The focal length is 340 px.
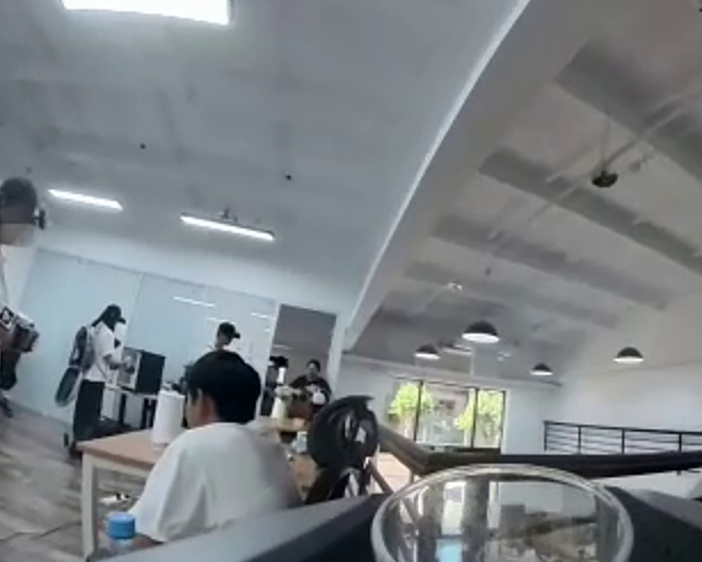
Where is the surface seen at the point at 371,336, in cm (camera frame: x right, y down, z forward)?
(37.3, 108.9, 687.5)

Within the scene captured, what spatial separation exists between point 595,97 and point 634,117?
0.418m

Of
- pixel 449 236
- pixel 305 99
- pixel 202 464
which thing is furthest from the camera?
pixel 449 236

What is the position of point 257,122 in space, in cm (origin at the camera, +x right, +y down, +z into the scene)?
(-106.5, -167.1, 381.3)

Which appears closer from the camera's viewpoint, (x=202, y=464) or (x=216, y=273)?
(x=202, y=464)

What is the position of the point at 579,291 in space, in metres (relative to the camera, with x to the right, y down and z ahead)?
(4.044, 0.102, 5.290)

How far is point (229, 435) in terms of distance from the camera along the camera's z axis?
0.837 meters

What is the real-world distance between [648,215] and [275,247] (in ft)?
17.411

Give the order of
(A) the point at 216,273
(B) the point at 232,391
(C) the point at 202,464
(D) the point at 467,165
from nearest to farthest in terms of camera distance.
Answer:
(C) the point at 202,464 < (B) the point at 232,391 < (D) the point at 467,165 < (A) the point at 216,273

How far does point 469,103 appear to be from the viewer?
3.619 feet

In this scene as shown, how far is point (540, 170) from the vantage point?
321.7 cm

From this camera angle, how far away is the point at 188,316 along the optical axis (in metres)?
5.326

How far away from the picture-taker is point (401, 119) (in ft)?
10.668

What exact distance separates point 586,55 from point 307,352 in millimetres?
4954

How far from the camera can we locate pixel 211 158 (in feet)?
15.271

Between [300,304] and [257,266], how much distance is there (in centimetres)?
88.5

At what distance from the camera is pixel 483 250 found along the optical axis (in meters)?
4.720

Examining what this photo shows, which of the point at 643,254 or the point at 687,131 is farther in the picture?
the point at 643,254

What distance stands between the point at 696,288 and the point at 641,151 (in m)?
3.955

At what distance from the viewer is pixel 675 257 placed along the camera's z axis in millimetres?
3378

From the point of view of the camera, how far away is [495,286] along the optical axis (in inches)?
235.01

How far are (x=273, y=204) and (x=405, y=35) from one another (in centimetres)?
343.9

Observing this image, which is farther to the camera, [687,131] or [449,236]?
[449,236]
